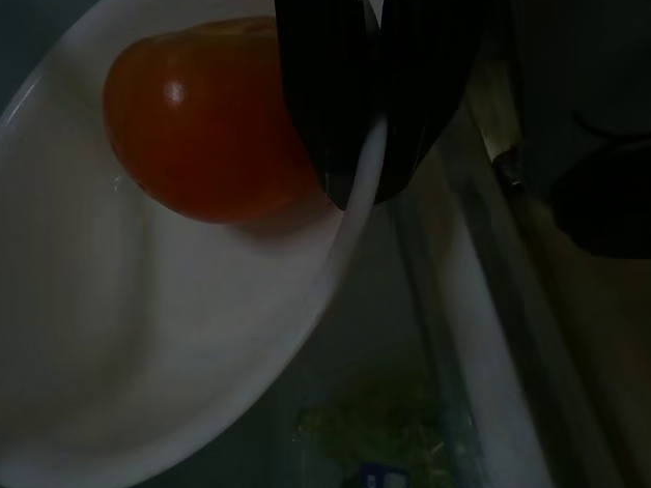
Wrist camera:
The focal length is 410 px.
Prompt: What's nearer the camera in this picture, the spot at (133, 234) or the spot at (129, 392)?
Response: the spot at (129, 392)

Prompt: What's the range from the camera to the spot at (172, 362) (centimeters)?
Response: around 13.5 centimetres

Prompt: How far does the spot at (124, 96) sit from the spot at (129, 392) (centimeters)?
Response: around 9.0 centimetres

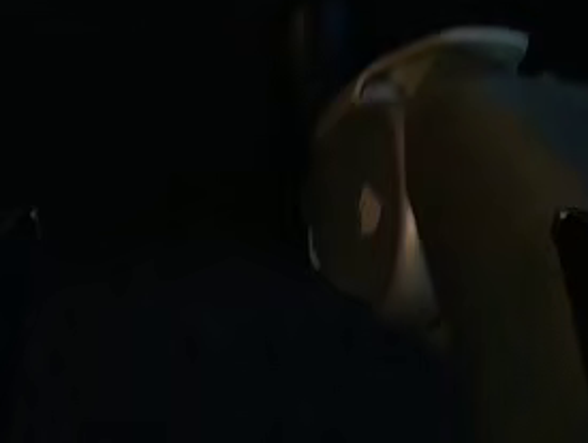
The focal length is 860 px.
Prompt: What's the range from the camera to the spot at (321, 369) (centimeters)?
Response: around 64.9 centimetres

Prompt: How far does the spot at (191, 304) sit from the spot at (133, 358) (centimeters)?
Response: around 6.0 centimetres

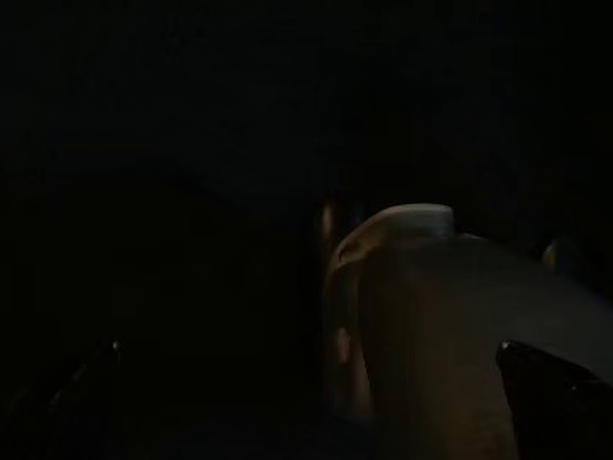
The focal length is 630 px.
Prompt: What's the range from the camera to the spot at (321, 54) (centimeters)?
Response: around 59.1 centimetres

Prompt: How far does the spot at (289, 230) sit from the spot at (376, 242) (centimeters)?
Response: around 28.9 centimetres

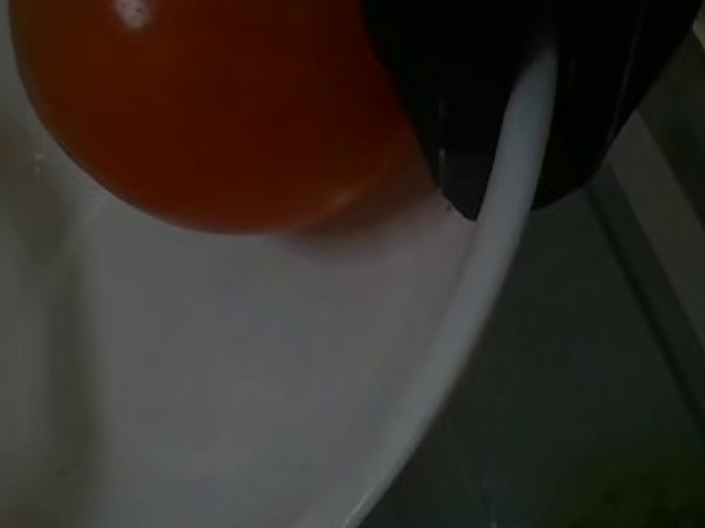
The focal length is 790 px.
Prompt: What's the range from the camera to the spot at (241, 350) (centimeters)?
Response: around 14.0 centimetres

Prompt: How far does the spot at (203, 139) sit from the spot at (336, 133) (centimeters)?
Response: around 1.7 centimetres

